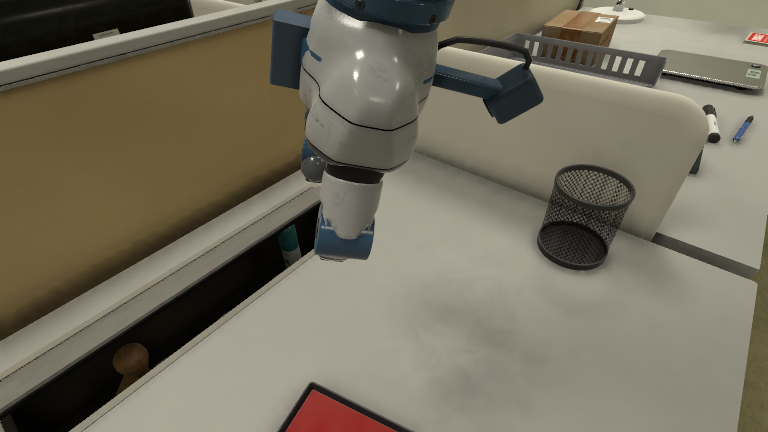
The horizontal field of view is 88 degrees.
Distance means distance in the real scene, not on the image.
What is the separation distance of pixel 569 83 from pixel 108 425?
0.590 meters

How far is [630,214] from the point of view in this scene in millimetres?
506

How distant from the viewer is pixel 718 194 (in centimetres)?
57.7

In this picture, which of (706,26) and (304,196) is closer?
(304,196)

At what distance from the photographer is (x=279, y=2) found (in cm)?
52.1

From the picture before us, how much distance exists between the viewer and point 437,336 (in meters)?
0.407

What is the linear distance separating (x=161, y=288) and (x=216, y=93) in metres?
0.251

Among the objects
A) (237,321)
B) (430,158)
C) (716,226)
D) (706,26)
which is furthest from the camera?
(706,26)

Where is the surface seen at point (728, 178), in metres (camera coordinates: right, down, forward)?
(0.528, -0.058, 0.607)

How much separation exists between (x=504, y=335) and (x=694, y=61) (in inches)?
37.78

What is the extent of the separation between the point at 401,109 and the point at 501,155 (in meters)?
0.458

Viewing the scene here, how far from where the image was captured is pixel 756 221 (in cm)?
53.0

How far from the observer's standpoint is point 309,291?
45.7cm

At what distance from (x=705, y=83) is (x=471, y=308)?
87.2 cm

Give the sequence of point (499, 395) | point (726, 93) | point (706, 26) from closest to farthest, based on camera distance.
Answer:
point (499, 395) → point (726, 93) → point (706, 26)

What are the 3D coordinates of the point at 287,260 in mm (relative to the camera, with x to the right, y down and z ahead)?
(-136, 63, 558)

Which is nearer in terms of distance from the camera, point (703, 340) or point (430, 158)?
point (703, 340)

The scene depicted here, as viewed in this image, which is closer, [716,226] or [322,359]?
[322,359]

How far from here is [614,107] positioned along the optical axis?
45.5 cm

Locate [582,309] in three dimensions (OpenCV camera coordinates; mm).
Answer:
(215, 101, 428)

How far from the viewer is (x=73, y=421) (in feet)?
1.496

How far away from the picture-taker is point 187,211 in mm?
551

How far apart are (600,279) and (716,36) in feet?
3.804
